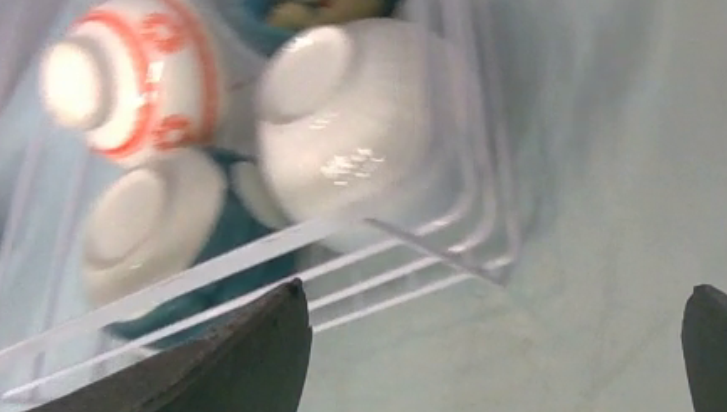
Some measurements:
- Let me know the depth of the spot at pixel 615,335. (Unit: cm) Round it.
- about 28 cm
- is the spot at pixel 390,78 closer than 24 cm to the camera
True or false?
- false
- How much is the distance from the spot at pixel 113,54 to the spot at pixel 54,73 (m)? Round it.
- about 0.04 m
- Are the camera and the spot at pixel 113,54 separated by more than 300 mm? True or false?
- true
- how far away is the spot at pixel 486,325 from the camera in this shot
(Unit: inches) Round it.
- about 13 in
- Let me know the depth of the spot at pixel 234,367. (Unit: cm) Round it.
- about 11 cm
